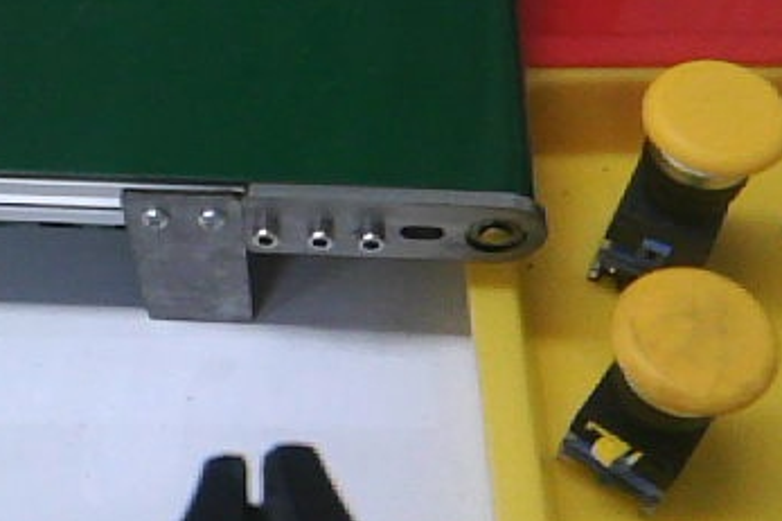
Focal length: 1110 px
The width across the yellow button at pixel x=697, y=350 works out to 0.036 meters.
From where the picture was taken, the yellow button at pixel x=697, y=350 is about 0.260 meters away.
